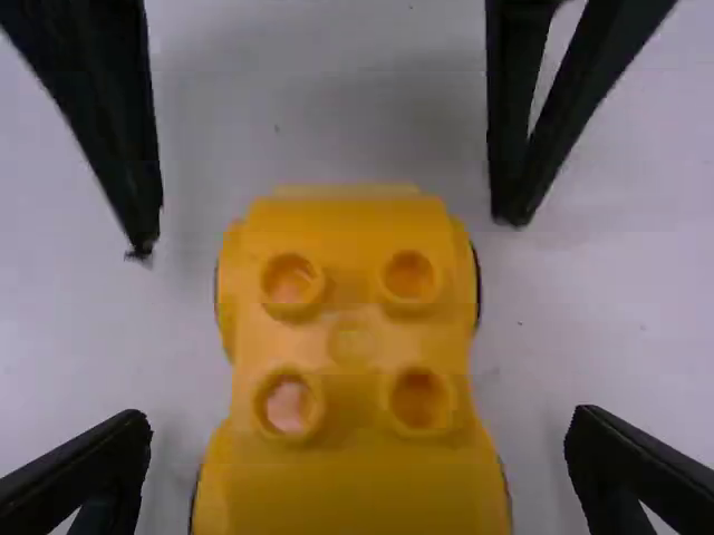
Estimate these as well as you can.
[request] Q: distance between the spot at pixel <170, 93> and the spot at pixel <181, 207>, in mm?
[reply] 49 millimeters
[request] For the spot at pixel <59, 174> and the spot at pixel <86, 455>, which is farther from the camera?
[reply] The spot at pixel <59, 174>
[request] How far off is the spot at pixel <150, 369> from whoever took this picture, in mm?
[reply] 116 millimeters
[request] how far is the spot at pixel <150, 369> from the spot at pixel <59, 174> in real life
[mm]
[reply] 75 millimeters
